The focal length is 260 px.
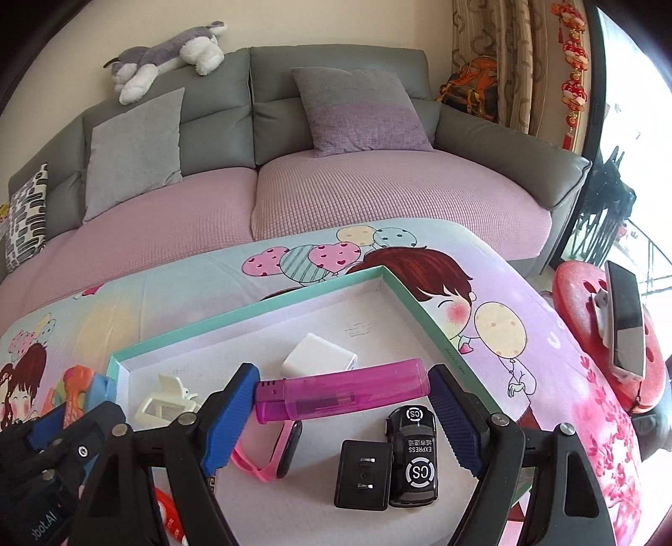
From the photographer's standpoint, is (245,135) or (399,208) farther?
(245,135)

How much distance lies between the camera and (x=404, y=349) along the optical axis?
21.4cm

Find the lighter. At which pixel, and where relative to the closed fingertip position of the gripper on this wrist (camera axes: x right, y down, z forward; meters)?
(342, 395), offset (0.000, 0.006, -0.024)

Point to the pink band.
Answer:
(269, 458)

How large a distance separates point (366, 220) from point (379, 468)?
38.0cm

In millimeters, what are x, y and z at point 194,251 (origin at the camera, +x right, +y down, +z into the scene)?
(-240, -74, 371)

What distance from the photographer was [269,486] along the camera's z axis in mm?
135

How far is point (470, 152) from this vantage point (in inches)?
29.10

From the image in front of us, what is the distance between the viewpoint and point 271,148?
75.4cm

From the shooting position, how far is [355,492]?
0.320 feet

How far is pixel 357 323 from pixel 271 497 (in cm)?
16.3

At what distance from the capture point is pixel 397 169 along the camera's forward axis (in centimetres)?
55.9

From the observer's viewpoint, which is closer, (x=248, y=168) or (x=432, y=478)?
(x=432, y=478)

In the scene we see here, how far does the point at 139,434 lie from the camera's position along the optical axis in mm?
60

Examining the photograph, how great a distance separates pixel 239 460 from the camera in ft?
0.441

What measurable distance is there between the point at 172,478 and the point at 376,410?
6.06 inches

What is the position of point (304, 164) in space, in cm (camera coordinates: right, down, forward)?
(-9.7, -35.4, 62.1)

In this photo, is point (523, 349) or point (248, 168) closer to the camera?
point (523, 349)

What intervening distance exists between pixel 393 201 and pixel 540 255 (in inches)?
24.05
